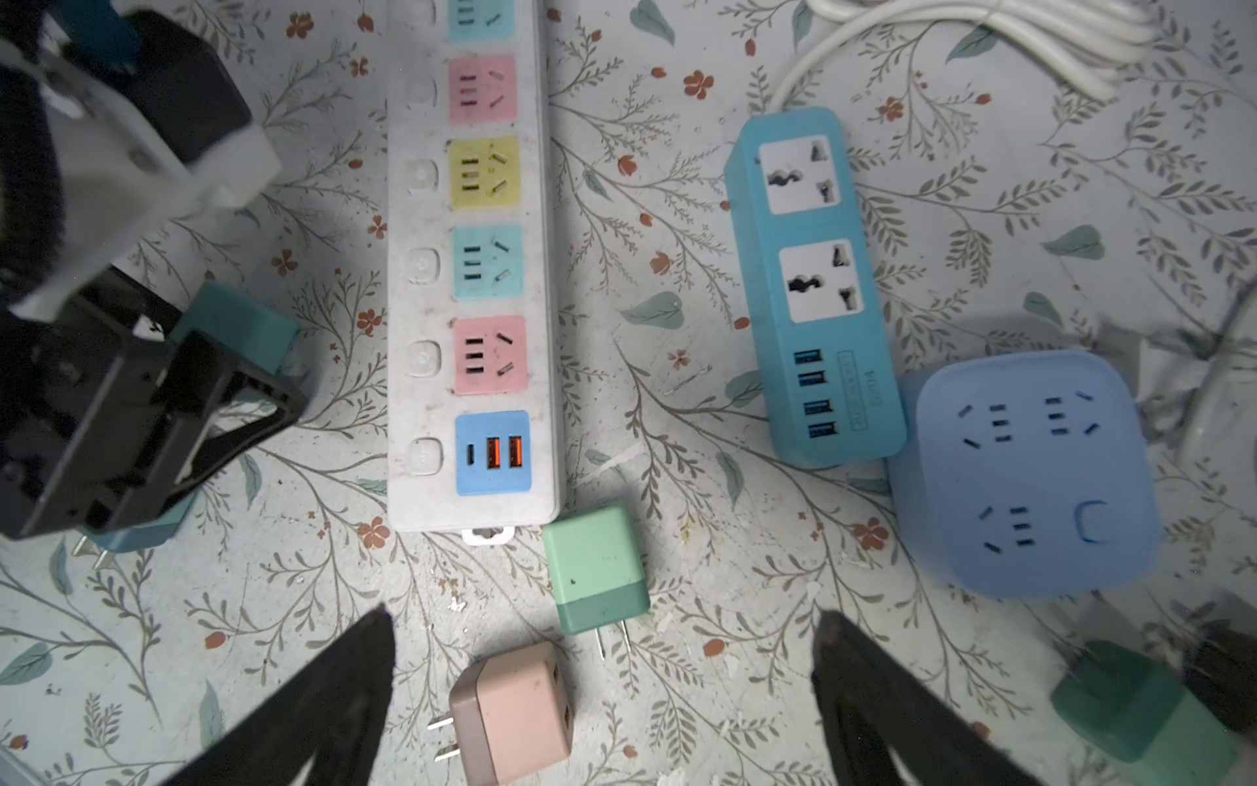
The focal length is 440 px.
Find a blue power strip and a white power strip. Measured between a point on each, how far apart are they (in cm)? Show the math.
Blue power strip: pixel (822, 348), depth ≈ 20.1 cm
White power strip: pixel (473, 383), depth ≈ 20.3 cm
Difference across the image ≈ 16.0 cm
Depth difference = 20.3 - 20.1 = 0.2 cm
Straight-line distance = sqrt(difference across the image^2 + depth difference^2) = sqrt(16.0^2 + 0.2^2) = 16.0 cm
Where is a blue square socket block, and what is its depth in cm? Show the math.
Position in the image: (495, 446)
Opposite edges: (455, 454), (529, 451)
Apparent span = sqrt((529 - 455)^2 + (454 - 451)^2) = 74 px
Actual span ≈ 3.3 cm
Distance = focal length * actual span / apparent span = 440 * 3.3 / 74 = 19.6 cm
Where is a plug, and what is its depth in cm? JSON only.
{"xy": [508, 716], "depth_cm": 19.0}
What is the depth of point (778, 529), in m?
0.22
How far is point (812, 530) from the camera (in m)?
0.22
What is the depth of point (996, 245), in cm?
23.5
